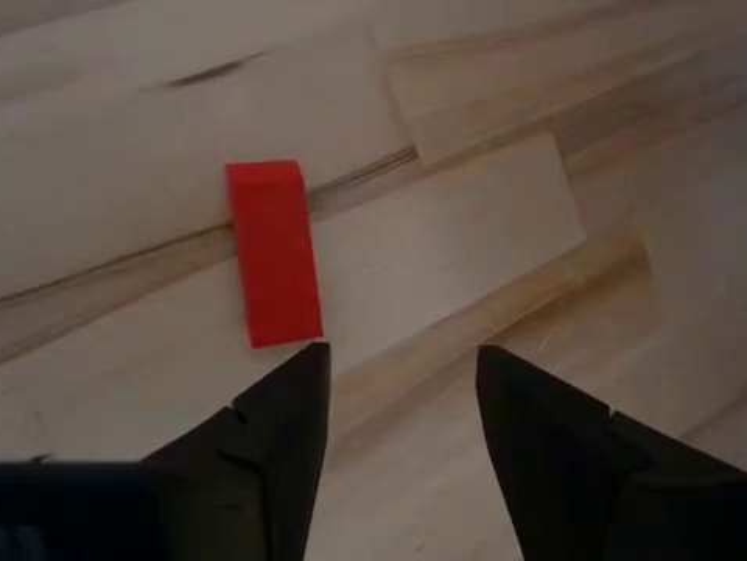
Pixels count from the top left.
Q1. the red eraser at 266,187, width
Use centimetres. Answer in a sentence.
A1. The real width of the red eraser at 266,187 is roughly 2 cm.

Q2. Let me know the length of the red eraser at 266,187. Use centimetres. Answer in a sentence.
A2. Based on the photo, the length of the red eraser at 266,187 is estimated at 5 cm.

